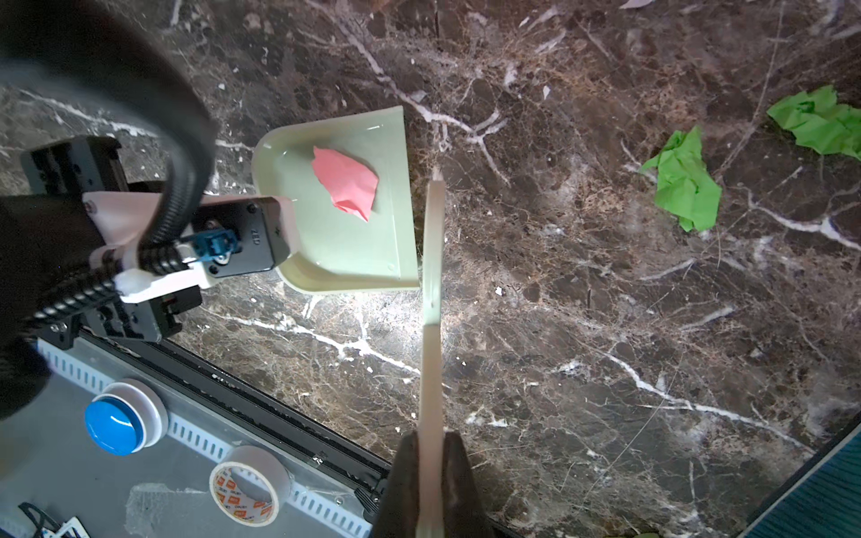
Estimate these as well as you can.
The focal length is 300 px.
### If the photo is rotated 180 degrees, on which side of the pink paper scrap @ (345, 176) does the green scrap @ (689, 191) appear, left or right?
Left

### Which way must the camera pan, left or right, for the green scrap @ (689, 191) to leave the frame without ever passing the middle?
Left

